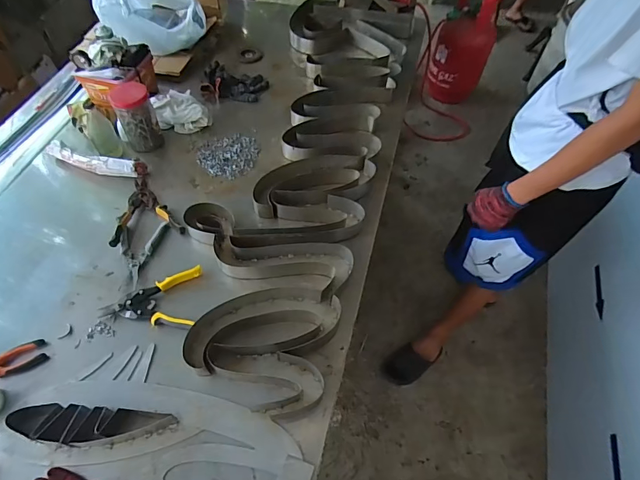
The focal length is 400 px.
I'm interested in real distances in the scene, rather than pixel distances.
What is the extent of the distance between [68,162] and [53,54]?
1488 mm

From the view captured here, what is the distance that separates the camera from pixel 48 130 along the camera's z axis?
1.172 meters

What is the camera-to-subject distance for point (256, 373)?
770mm

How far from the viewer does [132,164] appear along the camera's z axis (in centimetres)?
103.6

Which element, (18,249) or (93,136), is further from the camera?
(93,136)

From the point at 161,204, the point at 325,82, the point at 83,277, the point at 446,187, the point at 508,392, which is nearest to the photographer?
the point at 83,277

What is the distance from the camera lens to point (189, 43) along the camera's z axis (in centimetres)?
130.8

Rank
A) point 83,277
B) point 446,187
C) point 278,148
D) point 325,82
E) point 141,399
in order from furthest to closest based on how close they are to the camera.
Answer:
point 446,187, point 325,82, point 278,148, point 83,277, point 141,399

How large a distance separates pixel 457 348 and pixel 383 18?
1.267 meters

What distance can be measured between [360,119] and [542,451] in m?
1.244

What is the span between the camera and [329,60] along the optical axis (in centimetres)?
137.9

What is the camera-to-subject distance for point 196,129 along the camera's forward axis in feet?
3.913

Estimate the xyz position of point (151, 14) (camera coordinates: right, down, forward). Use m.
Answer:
(-0.595, -0.793, 1.365)

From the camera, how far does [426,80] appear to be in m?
2.336

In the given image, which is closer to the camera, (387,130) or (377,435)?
(387,130)

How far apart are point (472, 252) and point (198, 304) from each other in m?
0.750

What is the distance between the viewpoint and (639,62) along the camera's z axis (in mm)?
612

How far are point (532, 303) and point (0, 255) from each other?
182.7cm

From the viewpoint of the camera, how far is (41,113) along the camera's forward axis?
122.6 centimetres

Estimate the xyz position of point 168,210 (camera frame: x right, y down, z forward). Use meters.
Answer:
(-0.391, -0.076, 0.995)

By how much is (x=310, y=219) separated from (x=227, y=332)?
0.365m

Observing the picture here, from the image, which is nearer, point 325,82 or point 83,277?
point 83,277

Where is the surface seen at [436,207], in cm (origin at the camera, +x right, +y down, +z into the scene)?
(54.8, -15.7, 200.0)
